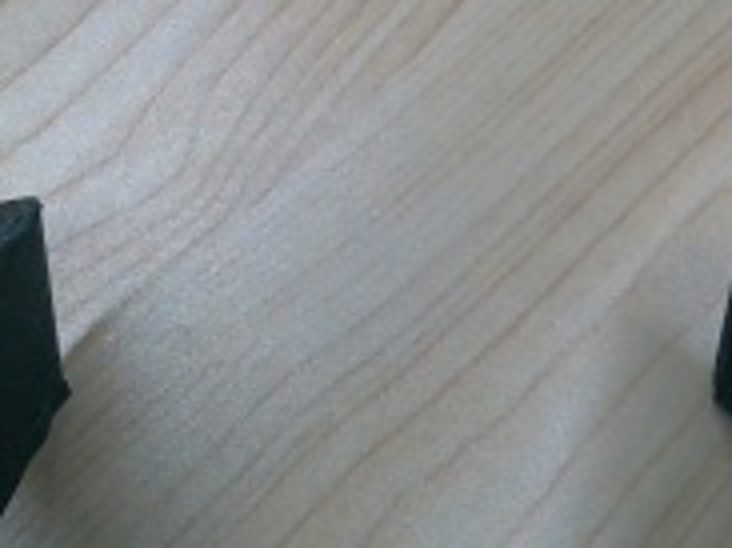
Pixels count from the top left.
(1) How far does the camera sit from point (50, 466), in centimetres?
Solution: 11.6 centimetres.
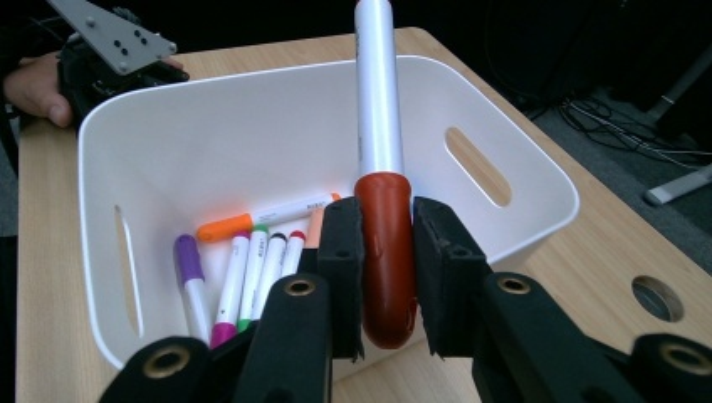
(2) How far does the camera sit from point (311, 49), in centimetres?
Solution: 55.9 centimetres.
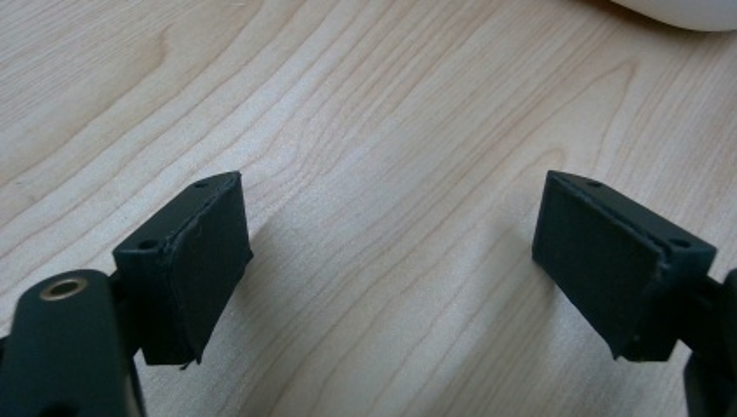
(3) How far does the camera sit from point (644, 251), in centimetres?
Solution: 7.2 centimetres.
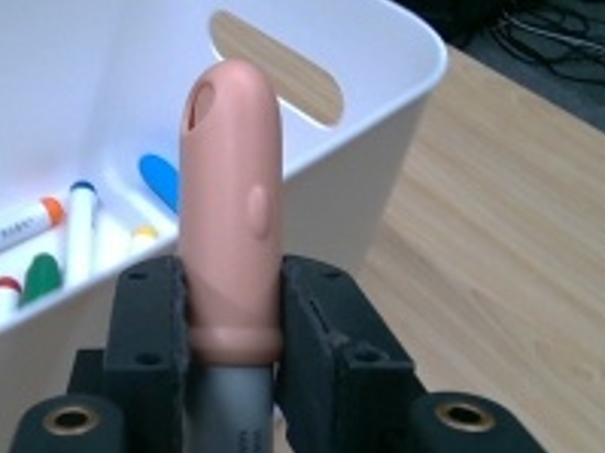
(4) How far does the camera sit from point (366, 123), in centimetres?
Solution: 19.1 centimetres.
